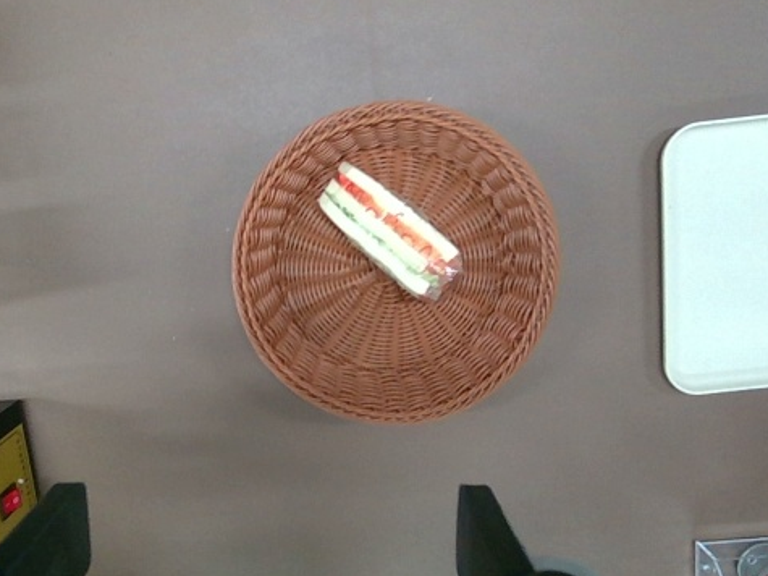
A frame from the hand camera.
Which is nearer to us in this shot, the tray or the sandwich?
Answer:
sandwich
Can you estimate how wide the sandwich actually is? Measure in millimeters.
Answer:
50
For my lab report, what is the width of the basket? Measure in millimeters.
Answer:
290
